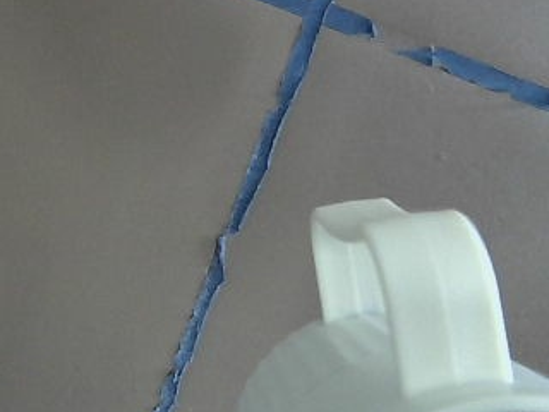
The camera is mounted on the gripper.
Find the depth of pixel (12,69). Round it.
Answer: 0.31m
Can you measure pixel (268,196) to pixel (90,174)? Round it.
Answer: 0.08m
Work out how far pixel (127,88) is from pixel (12,69). Round it.
Answer: 0.05m
how far away is pixel (127,88) from the camera in this shot
Round it.
Answer: 0.32m
Between pixel (395,265) and pixel (90,174), which is nearer the lens?
Answer: pixel (395,265)
Range to pixel (198,74)? Round it.
Answer: 0.33m
